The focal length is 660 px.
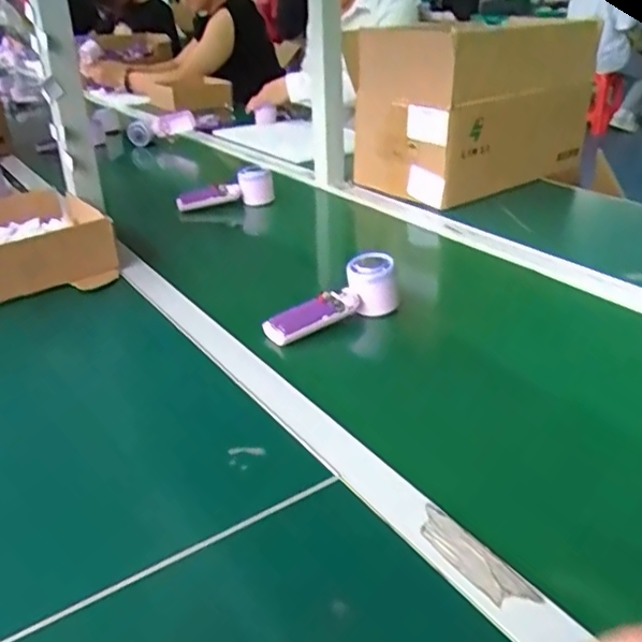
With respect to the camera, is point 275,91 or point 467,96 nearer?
point 467,96

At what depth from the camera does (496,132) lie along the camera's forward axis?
1056mm

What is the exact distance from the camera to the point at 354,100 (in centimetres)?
114.6

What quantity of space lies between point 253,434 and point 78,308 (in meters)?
0.444

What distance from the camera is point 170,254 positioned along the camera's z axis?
45.48 inches

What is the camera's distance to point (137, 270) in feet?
2.948

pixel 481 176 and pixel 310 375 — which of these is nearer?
pixel 310 375

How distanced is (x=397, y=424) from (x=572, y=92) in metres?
0.725

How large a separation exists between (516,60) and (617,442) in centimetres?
59.8

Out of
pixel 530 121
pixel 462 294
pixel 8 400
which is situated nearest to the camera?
pixel 8 400

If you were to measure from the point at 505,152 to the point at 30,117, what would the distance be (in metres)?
1.660

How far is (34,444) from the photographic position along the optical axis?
0.899m

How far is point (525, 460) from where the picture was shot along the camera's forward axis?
34.06 inches

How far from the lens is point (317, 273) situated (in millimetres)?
1369

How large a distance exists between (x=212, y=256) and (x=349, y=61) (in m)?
0.408

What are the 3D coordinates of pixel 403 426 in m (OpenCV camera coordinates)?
(0.100, 0.128, 0.805)

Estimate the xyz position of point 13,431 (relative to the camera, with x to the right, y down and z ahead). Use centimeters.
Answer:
(-40.4, 14.5, 87.2)

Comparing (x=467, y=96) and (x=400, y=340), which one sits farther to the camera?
(x=467, y=96)

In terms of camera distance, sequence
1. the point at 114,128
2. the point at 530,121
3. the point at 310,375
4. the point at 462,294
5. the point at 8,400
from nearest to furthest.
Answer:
the point at 310,375
the point at 8,400
the point at 462,294
the point at 530,121
the point at 114,128

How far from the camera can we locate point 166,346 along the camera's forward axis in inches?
38.00

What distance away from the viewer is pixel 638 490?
0.879 metres

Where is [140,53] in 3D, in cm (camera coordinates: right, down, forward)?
(-65.1, -96.4, 238.9)

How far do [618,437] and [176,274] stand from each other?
30.04 inches
